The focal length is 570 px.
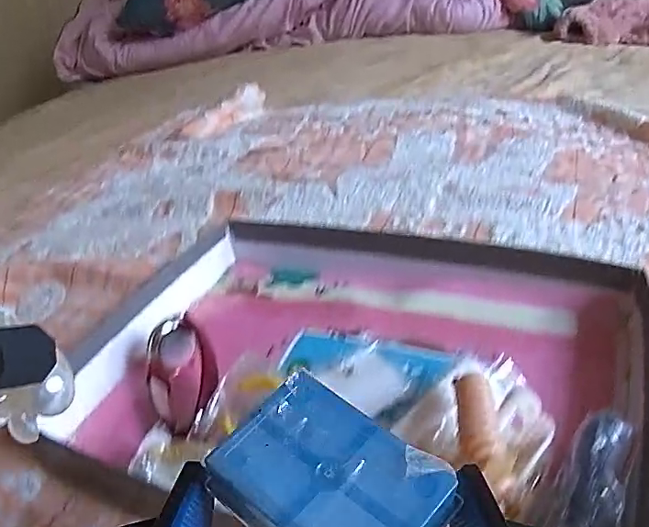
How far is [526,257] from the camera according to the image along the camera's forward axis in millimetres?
342

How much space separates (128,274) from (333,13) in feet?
4.001

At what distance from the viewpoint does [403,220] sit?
46.8 centimetres

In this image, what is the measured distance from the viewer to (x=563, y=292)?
0.334m

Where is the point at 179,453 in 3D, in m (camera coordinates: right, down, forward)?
(-0.068, 0.086, 0.244)

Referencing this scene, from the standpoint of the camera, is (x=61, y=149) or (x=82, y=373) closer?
(x=82, y=373)

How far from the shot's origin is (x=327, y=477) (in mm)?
96

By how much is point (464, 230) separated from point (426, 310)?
0.112 meters

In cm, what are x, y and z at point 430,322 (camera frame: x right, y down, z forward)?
(6.6, 3.6, 34.5)

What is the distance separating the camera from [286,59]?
4.256ft

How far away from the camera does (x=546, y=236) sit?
1.378ft

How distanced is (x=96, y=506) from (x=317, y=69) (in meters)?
1.041

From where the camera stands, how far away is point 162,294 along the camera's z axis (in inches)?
14.55

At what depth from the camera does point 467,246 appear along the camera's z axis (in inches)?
14.12

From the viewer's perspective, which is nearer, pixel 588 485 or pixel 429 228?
pixel 588 485

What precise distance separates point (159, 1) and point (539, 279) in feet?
4.719

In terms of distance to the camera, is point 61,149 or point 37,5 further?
point 37,5
